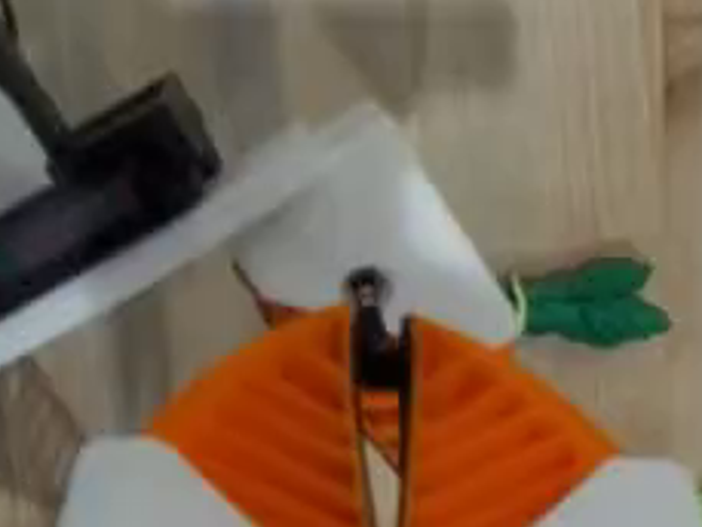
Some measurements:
Is pixel 145,105 nearer to the point the photo was taken from than pixel 605,378?
Yes.
Give me the depth of pixel 32,341. Give it in inches.
8
ok so pixel 344,326 and pixel 384,35, which one is further away from the camera in this shot
pixel 384,35
How far is pixel 145,105 from pixel 384,35 (inches)?
8
